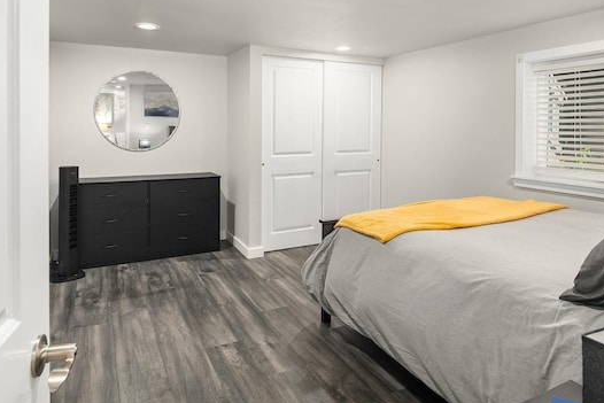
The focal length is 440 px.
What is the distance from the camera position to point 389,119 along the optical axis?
5.37 metres

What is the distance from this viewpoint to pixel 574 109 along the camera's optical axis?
3532 mm

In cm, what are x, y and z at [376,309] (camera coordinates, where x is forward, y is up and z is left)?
(237, -57, -39)

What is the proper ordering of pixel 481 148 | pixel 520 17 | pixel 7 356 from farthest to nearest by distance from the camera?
pixel 481 148, pixel 520 17, pixel 7 356

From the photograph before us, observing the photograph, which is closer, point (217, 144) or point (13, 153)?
point (13, 153)

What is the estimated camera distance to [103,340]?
2.81 meters

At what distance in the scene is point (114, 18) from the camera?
11.5ft

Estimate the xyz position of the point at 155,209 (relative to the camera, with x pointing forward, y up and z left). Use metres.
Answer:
(4.58, -0.08, 1.52)

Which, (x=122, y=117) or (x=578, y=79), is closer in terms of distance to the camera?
(x=578, y=79)

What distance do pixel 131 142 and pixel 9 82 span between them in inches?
179

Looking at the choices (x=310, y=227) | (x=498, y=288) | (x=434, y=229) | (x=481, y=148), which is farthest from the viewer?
(x=310, y=227)

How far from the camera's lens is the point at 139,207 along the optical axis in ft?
14.8

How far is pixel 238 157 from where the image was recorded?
4984mm

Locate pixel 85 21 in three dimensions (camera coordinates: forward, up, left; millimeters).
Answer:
(3599, 1480, 1777)

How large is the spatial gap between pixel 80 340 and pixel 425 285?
214cm

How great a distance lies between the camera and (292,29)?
3828 mm

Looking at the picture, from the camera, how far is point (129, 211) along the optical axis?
14.6 feet

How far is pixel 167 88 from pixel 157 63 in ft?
0.93

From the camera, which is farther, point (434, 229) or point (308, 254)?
point (308, 254)

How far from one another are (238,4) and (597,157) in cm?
293

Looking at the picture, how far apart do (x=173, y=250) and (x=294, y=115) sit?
1.96 meters

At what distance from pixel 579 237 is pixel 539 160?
5.19 ft

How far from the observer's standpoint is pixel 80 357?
2.59 m
